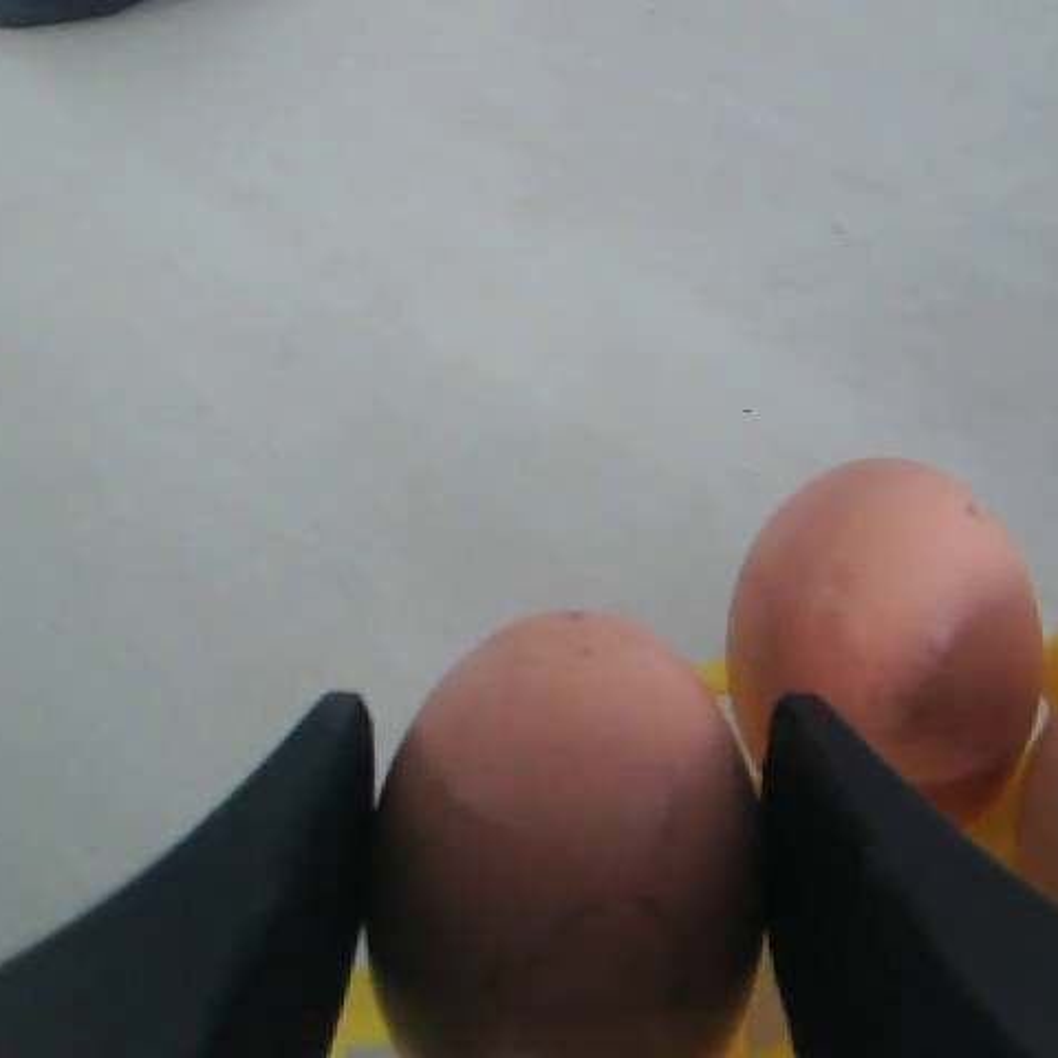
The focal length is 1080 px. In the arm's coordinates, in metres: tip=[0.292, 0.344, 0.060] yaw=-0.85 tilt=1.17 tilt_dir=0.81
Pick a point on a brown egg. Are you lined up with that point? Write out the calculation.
Brown egg: pixel (563, 862)
Spot straight below the gripper: (576, 772)
Offset right in the image ≈ 0.002 m
Offset up in the image ≈ -0.019 m
Image right, in the arm's axes = (cos(yaw), sin(yaw)) = (cos(-0.85), sin(-0.85)) = (0.660, -0.751)
Image up, in the arm's axes = (-sin(yaw), cos(yaw)) = (0.751, 0.660)
Move = offset right × image right + offset up × image up = 0.002 × (0.660, -0.751) + (-0.019) × (0.751, 0.660) = (-0.013, -0.014) m
Target = tip + move = (0.292, 0.344) + (-0.013, -0.014) = (0.279, 0.330) m
Distance to move = √((-0.013)² + (-0.014)²) = 0.019 m
Lined up (within 0.02 m)? 0.019 < 0.02, so yes
